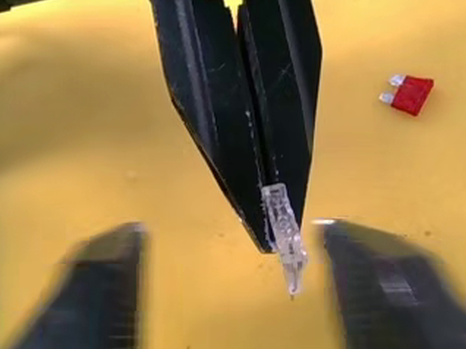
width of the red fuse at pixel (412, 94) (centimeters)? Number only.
1.8
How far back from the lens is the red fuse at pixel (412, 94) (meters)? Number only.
0.247
